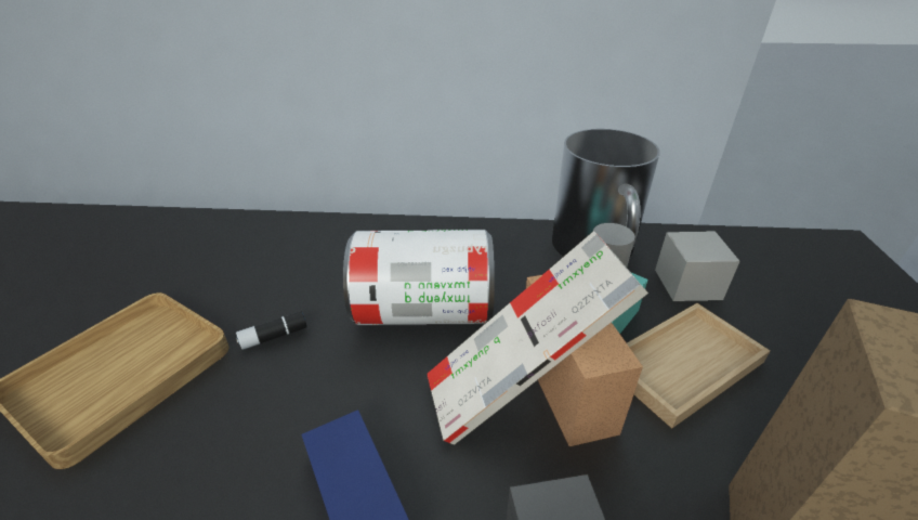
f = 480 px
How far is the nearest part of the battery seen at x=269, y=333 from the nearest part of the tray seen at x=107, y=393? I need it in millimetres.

8

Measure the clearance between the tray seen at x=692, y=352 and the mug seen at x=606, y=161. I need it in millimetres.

61

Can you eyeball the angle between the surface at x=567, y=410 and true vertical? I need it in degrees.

0

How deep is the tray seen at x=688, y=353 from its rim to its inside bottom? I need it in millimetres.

9

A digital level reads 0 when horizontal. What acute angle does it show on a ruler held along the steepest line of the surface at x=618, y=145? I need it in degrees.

90

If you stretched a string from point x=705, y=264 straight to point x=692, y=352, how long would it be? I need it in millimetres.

75

